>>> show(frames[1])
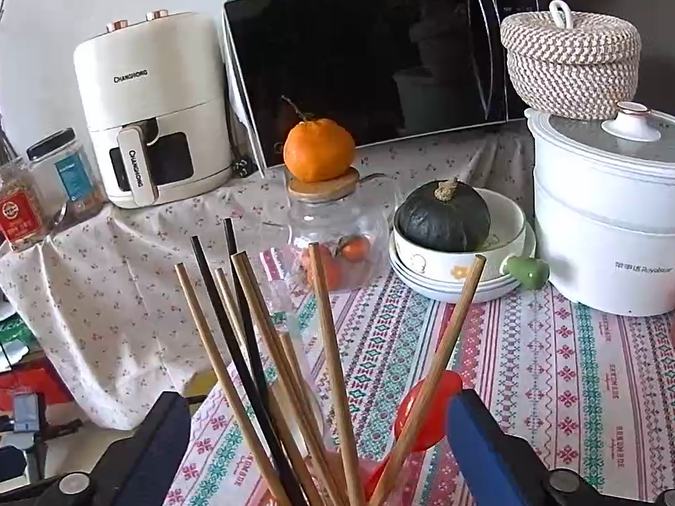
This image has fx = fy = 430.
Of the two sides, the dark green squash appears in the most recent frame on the right.
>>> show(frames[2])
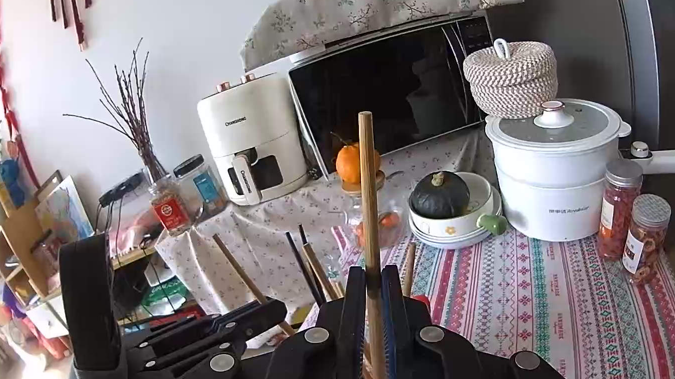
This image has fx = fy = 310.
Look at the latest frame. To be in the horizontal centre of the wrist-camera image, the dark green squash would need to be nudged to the left.
